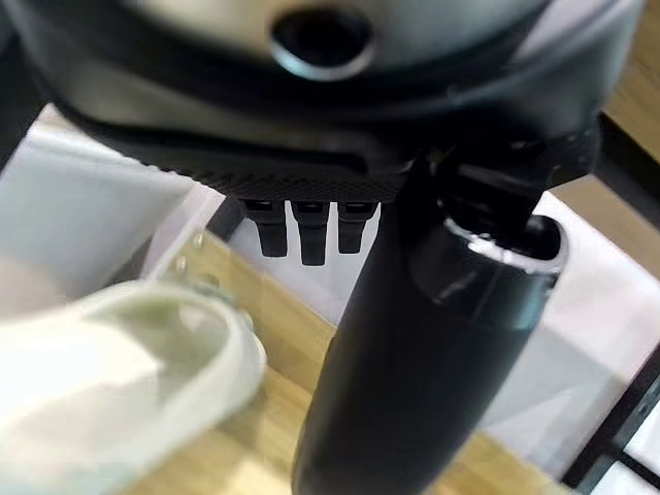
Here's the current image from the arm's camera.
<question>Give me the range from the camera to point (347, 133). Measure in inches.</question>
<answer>2.1</answer>
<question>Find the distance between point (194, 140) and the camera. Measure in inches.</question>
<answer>2.2</answer>
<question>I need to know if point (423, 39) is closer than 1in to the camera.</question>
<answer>no</answer>
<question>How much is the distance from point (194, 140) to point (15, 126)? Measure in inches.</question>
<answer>4.6</answer>
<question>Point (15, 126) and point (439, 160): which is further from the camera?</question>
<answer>point (15, 126)</answer>
